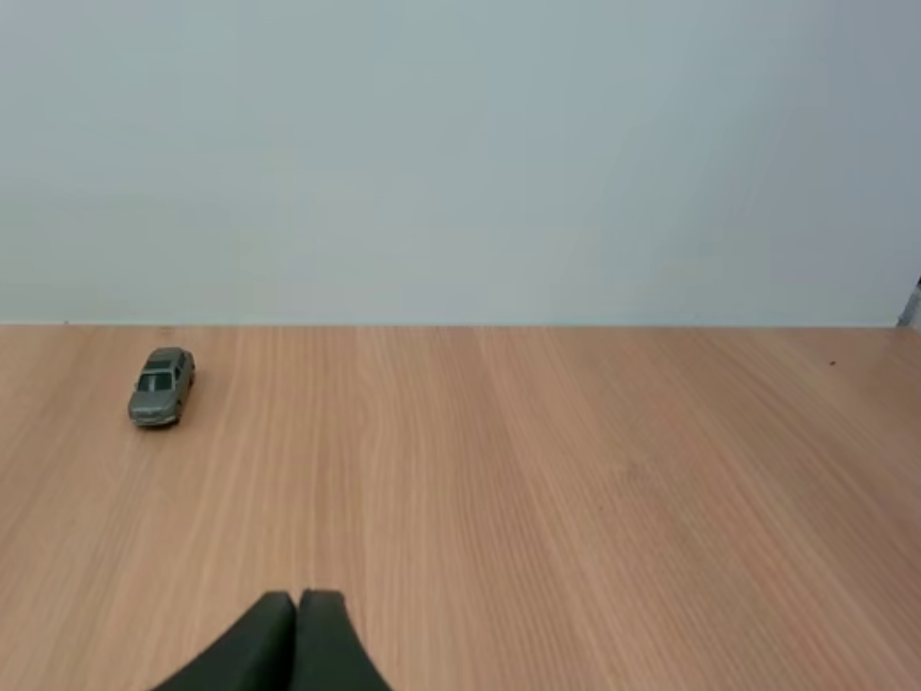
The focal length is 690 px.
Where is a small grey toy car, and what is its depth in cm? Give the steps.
Pixel: (158, 397)
Opposite edges: (139, 379), (187, 397)
Apparent size = sqrt((187 - 139)^2 + (397 - 379)^2) = 51 px
Real size ≈ 2.8 cm
Distance from the camera = focal length * real size / apparent size = 690 * 2.8 / 51 = 37.9 cm
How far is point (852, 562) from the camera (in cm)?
30.7
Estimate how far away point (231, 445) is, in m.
0.365
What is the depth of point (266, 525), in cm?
31.6
